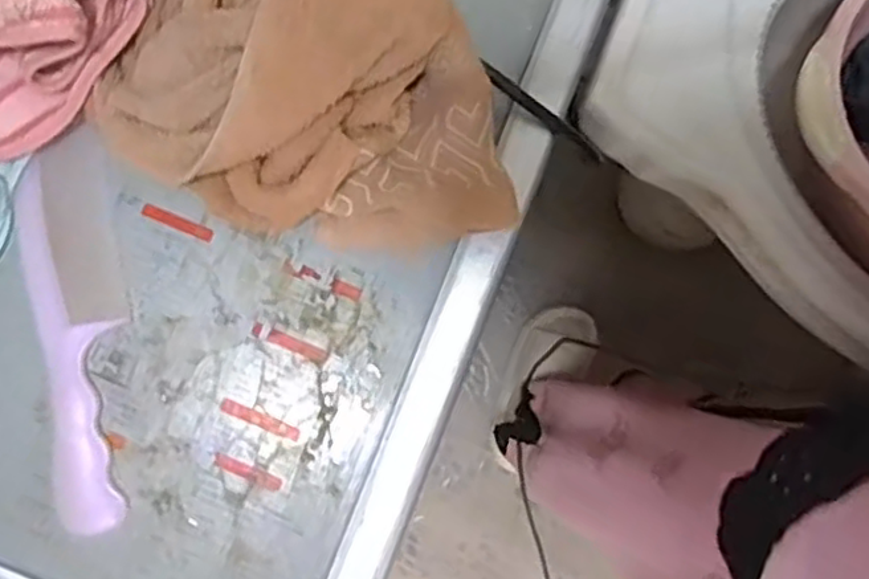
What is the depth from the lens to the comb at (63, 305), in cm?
40.3
